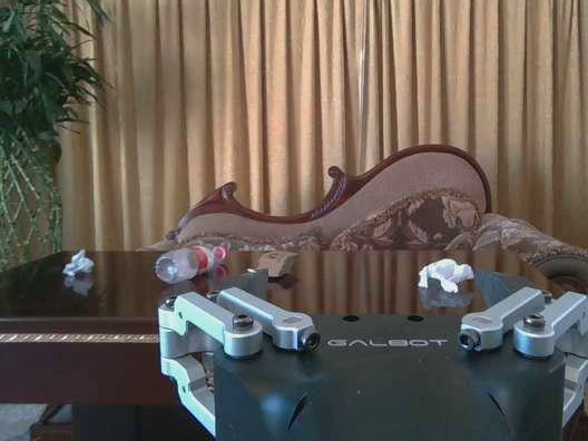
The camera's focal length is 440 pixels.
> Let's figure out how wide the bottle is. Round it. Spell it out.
six centimetres
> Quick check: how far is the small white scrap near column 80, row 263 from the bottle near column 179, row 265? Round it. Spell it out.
twenty-seven centimetres
